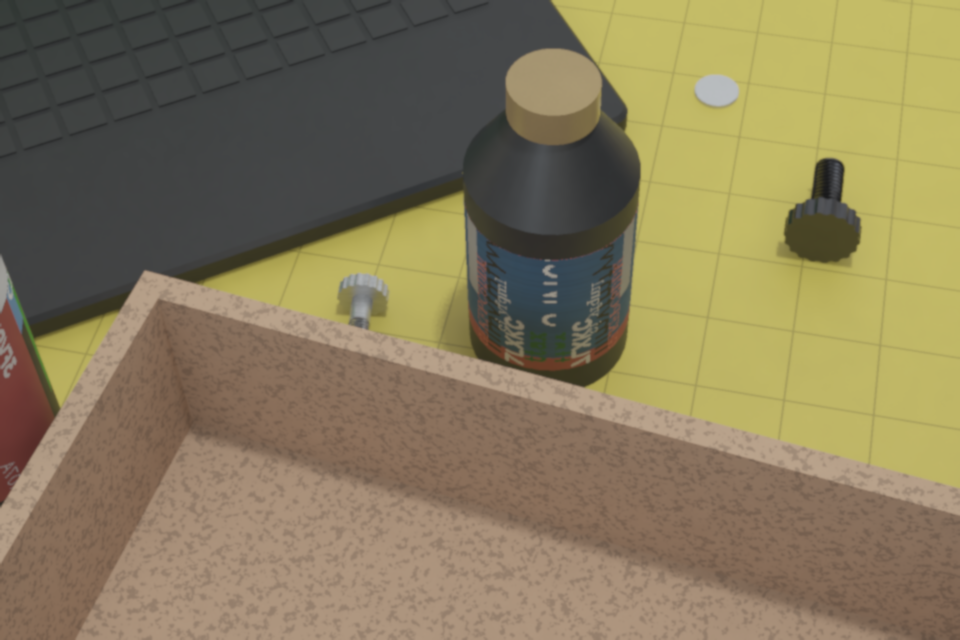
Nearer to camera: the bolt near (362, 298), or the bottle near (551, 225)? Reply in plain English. Of the two, the bolt near (362, 298) and the bottle near (551, 225), the one nearest the camera is the bottle.
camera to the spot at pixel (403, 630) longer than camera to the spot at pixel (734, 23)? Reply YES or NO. NO.
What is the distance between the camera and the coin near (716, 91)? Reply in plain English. The photo places the coin near (716, 91) at a depth of 68.7cm.
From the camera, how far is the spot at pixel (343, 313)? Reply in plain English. The spot at pixel (343, 313) appears at a camera distance of 62.1cm.
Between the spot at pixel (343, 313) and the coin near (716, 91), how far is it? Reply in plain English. The coin near (716, 91) and the spot at pixel (343, 313) are 19.0cm apart.
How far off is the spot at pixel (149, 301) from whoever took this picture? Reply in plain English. Looking through the camera, the spot at pixel (149, 301) is about 53.0cm away.
